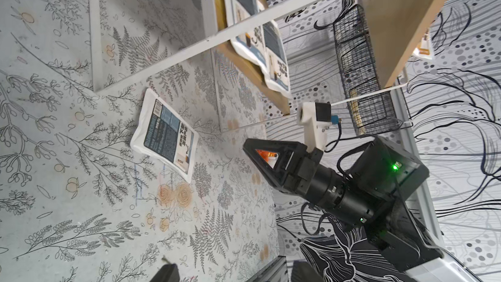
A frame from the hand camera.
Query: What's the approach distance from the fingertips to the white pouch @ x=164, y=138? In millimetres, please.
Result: 225mm
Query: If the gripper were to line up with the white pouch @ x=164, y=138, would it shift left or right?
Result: Left
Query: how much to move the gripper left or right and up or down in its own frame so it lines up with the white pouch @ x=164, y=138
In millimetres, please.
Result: Left 101mm / down 33mm
